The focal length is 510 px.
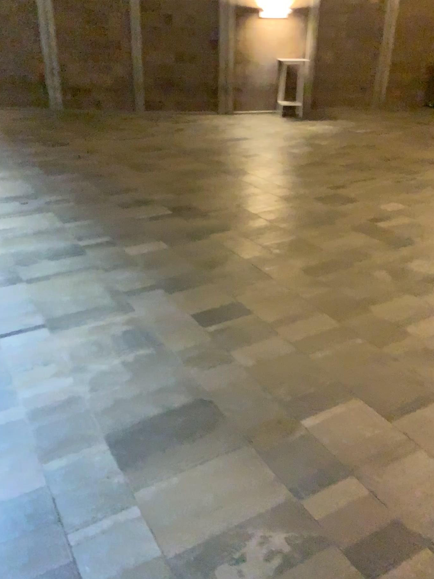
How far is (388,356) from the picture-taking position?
3.13 metres

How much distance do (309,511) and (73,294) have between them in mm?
2405

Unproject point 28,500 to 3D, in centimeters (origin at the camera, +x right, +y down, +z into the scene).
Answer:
(-80, 89, 217)

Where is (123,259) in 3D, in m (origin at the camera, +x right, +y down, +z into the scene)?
(-0.81, -0.26, 4.40)

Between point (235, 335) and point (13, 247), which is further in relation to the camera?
point (13, 247)

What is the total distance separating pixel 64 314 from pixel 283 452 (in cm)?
190

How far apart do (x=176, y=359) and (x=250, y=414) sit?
0.65m

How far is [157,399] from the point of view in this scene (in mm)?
2767

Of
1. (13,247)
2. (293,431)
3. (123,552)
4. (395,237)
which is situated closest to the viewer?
(123,552)

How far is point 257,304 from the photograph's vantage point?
3715 millimetres

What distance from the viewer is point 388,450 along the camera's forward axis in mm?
2441

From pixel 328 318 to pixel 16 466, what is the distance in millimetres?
2168

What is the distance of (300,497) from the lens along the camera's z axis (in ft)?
7.20

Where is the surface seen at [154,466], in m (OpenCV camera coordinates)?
(-0.28, 0.81, 2.34)

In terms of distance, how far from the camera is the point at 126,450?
2.43 m

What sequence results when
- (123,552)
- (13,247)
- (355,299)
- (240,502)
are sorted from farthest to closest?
(13,247) → (355,299) → (240,502) → (123,552)

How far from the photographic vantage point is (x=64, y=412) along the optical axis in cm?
266

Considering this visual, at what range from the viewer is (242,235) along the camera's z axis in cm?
494

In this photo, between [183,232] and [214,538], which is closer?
[214,538]

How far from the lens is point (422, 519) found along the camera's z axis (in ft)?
6.90

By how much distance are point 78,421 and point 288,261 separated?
2.42 meters

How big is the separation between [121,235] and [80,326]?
164 cm

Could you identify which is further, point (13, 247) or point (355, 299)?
point (13, 247)
